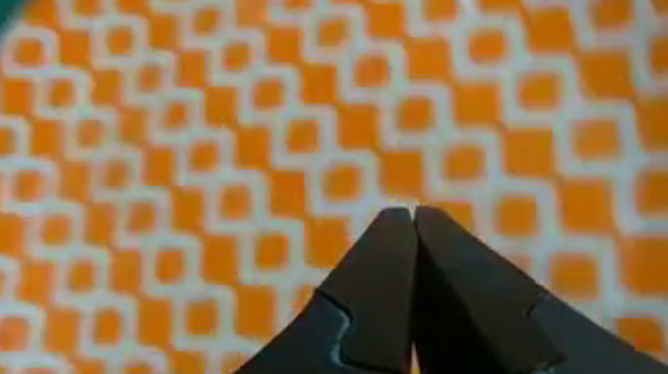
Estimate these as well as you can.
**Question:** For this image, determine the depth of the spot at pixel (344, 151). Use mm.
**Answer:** 171 millimetres

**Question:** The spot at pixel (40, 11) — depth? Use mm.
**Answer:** 211 millimetres

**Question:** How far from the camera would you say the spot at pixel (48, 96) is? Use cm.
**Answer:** 20.5 centimetres

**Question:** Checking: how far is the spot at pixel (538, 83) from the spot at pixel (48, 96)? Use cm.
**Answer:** 14.3 centimetres

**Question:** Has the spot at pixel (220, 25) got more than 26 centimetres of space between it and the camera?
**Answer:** No

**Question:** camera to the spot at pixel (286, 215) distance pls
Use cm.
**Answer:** 17.3 centimetres

